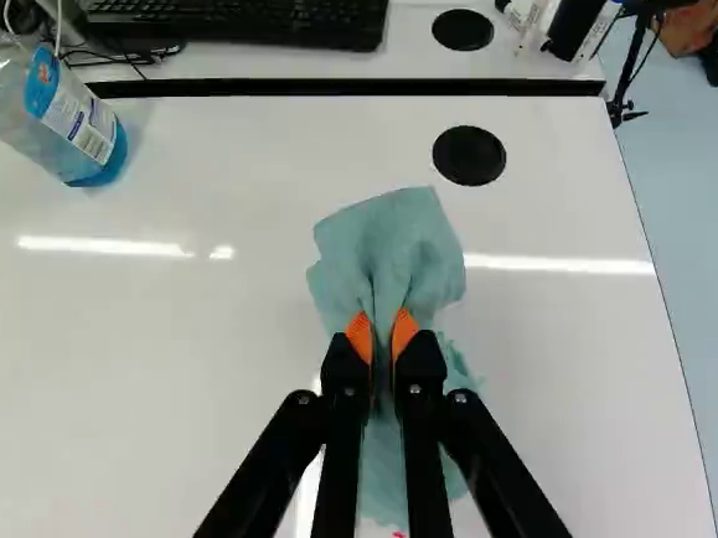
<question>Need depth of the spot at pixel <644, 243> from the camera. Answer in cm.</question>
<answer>~30.3 centimeters</answer>
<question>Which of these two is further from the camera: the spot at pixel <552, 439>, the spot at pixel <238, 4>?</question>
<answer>the spot at pixel <238, 4></answer>
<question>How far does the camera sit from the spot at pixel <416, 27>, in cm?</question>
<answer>~43.3 centimeters</answer>
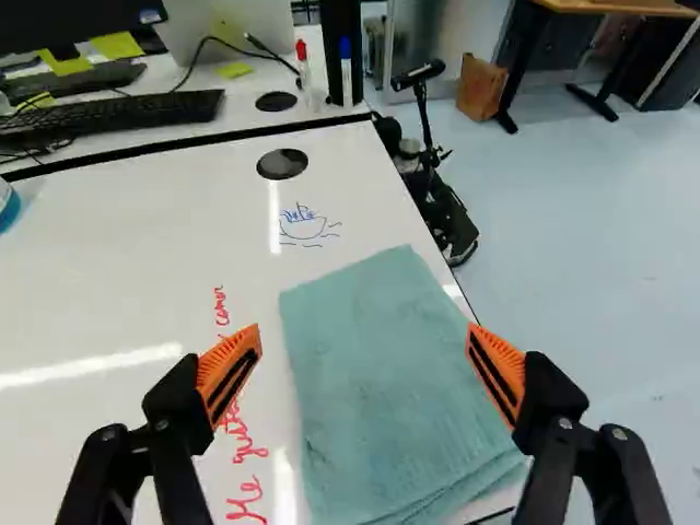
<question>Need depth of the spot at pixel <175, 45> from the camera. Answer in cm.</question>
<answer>~61.7 centimeters</answer>
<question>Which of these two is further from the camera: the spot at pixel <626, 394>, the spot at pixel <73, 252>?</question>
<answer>the spot at pixel <626, 394></answer>
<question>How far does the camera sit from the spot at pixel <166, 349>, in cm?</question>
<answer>~27.8 centimeters</answer>
